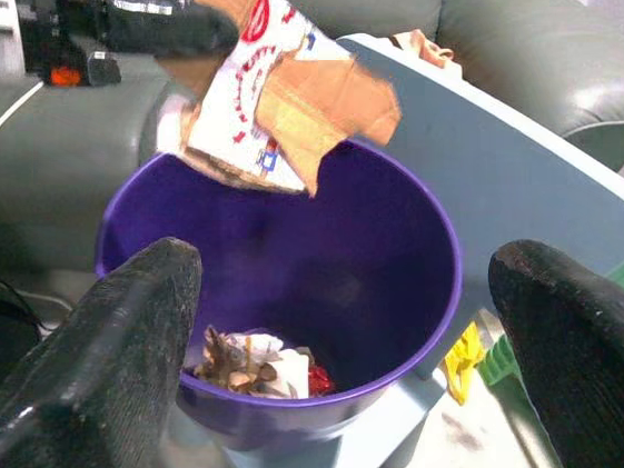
> Tell me if pixel [158, 12] is nearer to the camera than 16 cm.
no
> Depth estimate for the card near [285, 95], please. (in centimetres) Round it. Use a full sentence.
Measured from the camera, the card near [285, 95] is 33 cm away.
> Give me the depth of pixel [400, 6]. (in centimetres) Round it. Use a full sentence.
The z-distance from the camera to pixel [400, 6] is 94 cm.
